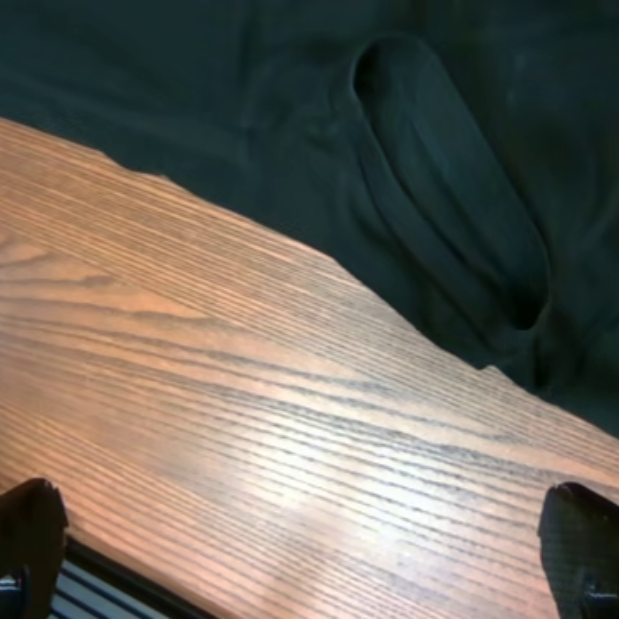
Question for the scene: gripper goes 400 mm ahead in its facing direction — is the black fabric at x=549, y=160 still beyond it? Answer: nope
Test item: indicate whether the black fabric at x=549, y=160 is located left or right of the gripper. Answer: From what I can see, right.
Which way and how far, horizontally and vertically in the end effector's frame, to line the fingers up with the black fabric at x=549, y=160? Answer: The gripper should go 114 mm right and 26 mm up.
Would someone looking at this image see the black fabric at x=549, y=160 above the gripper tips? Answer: Yep.
